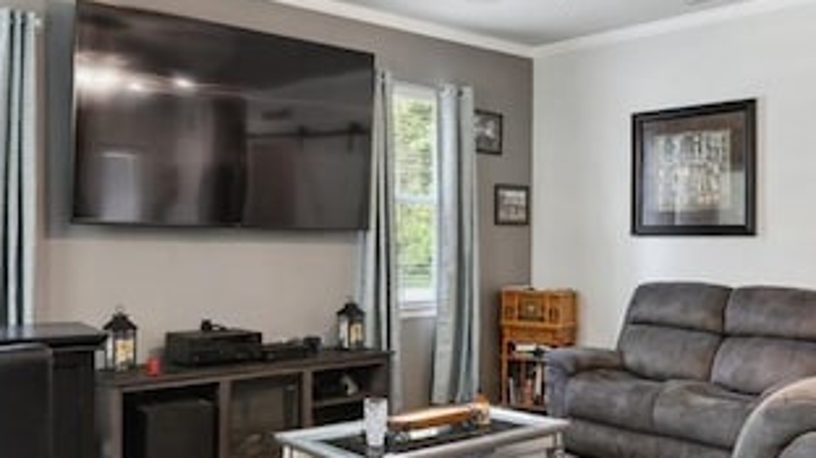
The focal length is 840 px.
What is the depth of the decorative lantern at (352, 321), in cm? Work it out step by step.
Edge pixels: (351, 298), (351, 349)
Physical size ≈ 31.5 cm
Apparent size = 349 - 298 = 51 px
Depth = focal length · physical size / apparent size = 840 · 31.5 / 51 = 518.8 cm
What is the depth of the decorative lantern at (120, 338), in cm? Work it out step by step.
Edge pixels: (118, 306), (123, 370)
Physical size ≈ 33.0 cm
Apparent size = √((123 - 118)² + (370 - 306)²) = 64 px
Depth = focal length · physical size / apparent size = 840 · 33.0 / 64 = 433.1 cm
